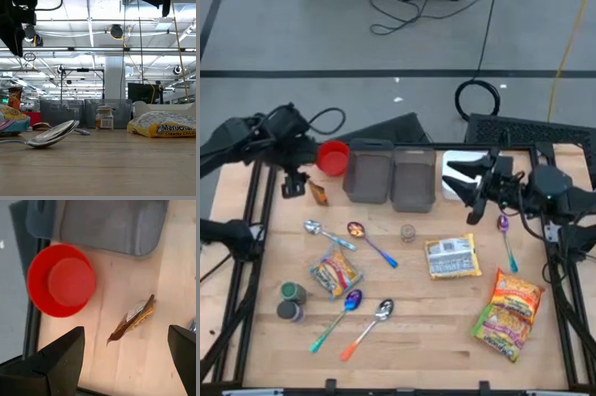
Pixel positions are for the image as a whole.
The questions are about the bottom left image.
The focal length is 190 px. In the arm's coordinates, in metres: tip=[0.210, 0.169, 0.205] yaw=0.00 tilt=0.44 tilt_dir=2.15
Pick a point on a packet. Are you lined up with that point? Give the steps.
Packet: pixel (134, 315)
Spot straight below the gripper: (146, 311)
Error right in the image ≈ -0.019 m
Error up in the image ≈ -0.007 m
Image right, in the arm's axes = (cos(yaw), sin(yaw)) = (cos(0.00), sin(0.00)) = (1.000, 0.000)
Image up, in the arm's axes = (-sin(yaw), cos(yaw)) = (0.000, 1.000)
Move = error right · image right + error up · image up = -0.019 · (1.000, 0.000) + (-0.007) · (0.000, 1.000) = (-0.019, -0.007) m
Goal = tip + move = (0.210, 0.169) + (-0.019, -0.007) = (0.191, 0.162) m
Length of the move = √((-0.019)² + (-0.007)²) = 0.02025 m
Lined up (within 0.02 m)? 0.02025 ≥ 0.02, so no
